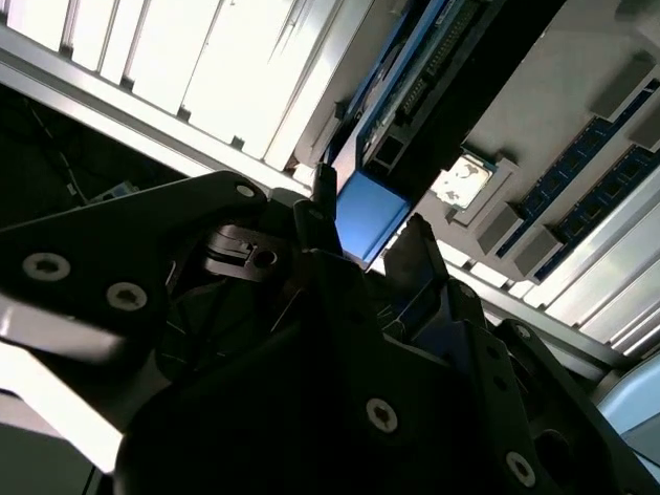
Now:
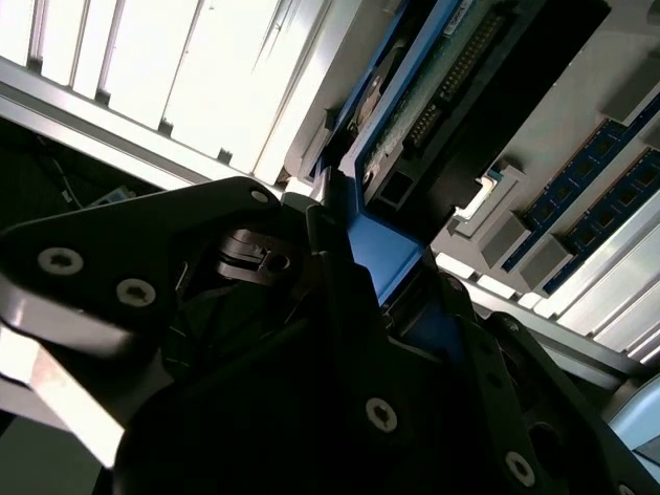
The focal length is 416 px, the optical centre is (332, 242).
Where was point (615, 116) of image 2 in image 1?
[602, 114]
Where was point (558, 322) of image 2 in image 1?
[547, 312]
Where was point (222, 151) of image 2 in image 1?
[235, 138]
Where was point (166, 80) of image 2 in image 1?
[187, 69]
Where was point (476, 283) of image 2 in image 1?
[469, 272]
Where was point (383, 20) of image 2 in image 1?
[391, 19]
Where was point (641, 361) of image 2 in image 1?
[624, 353]
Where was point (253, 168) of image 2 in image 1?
[263, 155]
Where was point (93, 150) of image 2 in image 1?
[115, 133]
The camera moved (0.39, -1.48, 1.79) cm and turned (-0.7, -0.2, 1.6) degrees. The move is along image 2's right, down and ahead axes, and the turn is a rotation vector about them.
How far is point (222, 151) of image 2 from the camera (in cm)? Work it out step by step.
Match in image 1: (235, 138)
Lens distortion: small
Without the rotation = (235, 138) rotated by (0.7, 0.2, -1.6) degrees = (233, 135)
Parallax in y = 135 − 151 = -16 px
Pixels from centre = 135 − 242 = -107 px
Depth = (focal length × move down − pixels from centre × move ahead) / parallax = (416 × (-1.48) − (-107) × 1.79) / (-16) = (-615.68 − (-191.53)) / (-16) = -424.15 / (-16) = 26.5 cm
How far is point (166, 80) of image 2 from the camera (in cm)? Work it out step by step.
Match in image 1: (187, 69)
Lens distortion: small
Without the rotation = (187, 69) rotated by (0.7, 0.2, -1.6) degrees = (183, 67)
Parallax in x = 183 − 166 = 17 px
Pixels from centre = 183 − 332 = -149 px
Depth = (focal length × move right − pixels from centre × move ahead) / parallax = (416 × 0.39 − (-149) × 1.79) / 17 = (162.24 − (-266.71)) / 17 = 428.95 / 17 = 25.2 cm
